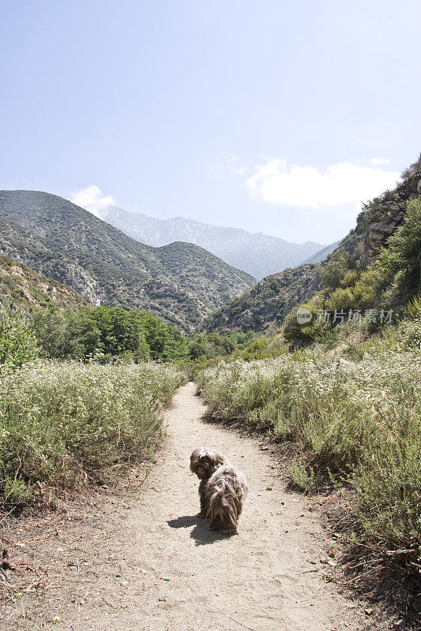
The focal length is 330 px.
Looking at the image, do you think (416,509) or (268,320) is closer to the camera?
(416,509)

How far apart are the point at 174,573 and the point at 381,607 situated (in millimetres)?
1407

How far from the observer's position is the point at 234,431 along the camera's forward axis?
7.51 metres

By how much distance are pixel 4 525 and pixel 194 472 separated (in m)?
1.75

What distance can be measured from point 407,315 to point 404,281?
2.90 m

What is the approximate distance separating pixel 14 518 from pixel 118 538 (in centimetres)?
91

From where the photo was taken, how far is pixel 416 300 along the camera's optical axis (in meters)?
10.4

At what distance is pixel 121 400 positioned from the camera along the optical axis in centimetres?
462

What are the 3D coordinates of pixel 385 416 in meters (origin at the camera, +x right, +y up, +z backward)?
(1.85, -1.06, -3.49)

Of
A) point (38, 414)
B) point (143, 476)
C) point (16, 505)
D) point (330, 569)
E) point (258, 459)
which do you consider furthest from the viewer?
point (258, 459)

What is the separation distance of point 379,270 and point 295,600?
54.5 ft

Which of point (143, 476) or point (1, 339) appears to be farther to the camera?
point (1, 339)

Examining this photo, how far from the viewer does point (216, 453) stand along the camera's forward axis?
11.9 feet

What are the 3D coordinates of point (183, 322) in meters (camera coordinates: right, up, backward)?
(-6.43, -1.80, -79.19)

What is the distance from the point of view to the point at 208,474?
3.55 meters

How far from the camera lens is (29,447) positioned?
3.18 meters

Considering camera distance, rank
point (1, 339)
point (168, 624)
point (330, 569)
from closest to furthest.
point (168, 624) < point (330, 569) < point (1, 339)

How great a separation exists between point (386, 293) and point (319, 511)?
490 inches

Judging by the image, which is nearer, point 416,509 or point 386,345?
point 416,509

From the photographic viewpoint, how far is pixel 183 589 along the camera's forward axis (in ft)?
7.57

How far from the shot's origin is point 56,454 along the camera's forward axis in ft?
11.0

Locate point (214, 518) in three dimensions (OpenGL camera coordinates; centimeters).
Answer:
(4, -196, -319)

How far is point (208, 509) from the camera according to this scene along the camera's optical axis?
324 cm
